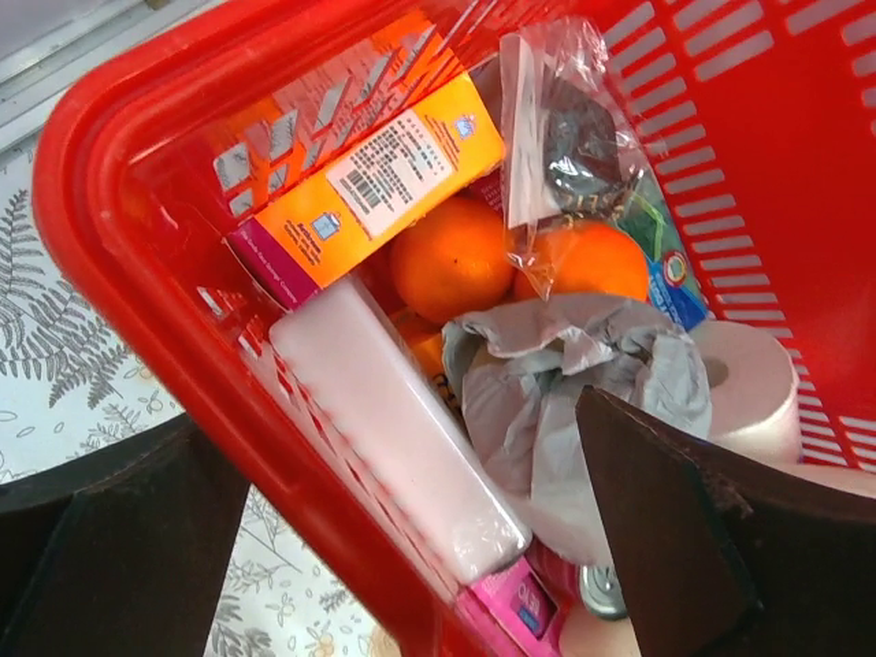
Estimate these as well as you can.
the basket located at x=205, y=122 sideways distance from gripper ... 0.041 m left
